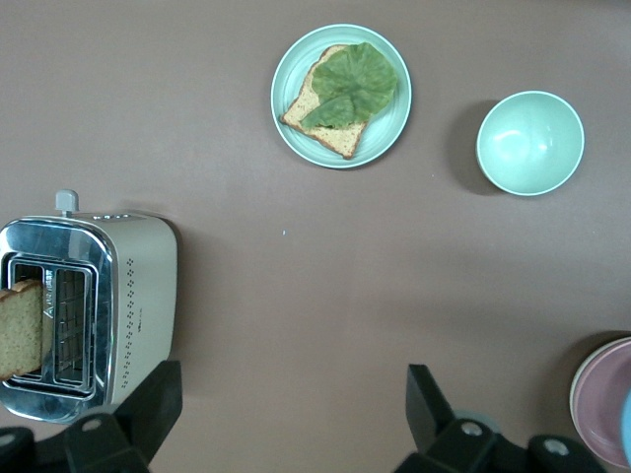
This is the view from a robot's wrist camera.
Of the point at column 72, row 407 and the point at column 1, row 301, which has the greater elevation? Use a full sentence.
The one that's higher is the point at column 1, row 301.

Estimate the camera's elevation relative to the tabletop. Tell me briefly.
The lens's height over the tabletop is 0.581 m.

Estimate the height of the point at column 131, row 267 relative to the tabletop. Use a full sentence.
The point at column 131, row 267 is 0.140 m above the tabletop.

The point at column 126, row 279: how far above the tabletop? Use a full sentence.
Measured up from the tabletop, the point at column 126, row 279 is at 0.151 m.

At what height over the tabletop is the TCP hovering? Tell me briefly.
The tool tip's height over the tabletop is 0.425 m.

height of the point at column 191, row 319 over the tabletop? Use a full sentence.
The point at column 191, row 319 is 0.000 m above the tabletop.

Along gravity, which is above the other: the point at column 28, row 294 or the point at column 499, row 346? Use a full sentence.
Of the point at column 28, row 294 and the point at column 499, row 346, the point at column 28, row 294 is higher.

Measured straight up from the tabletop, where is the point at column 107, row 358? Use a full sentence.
Measured up from the tabletop, the point at column 107, row 358 is at 0.172 m.

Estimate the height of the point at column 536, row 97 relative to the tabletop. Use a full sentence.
Relative to the tabletop, the height of the point at column 536, row 97 is 0.039 m.

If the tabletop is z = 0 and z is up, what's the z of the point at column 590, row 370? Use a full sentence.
Relative to the tabletop, the height of the point at column 590, row 370 is 0.043 m.

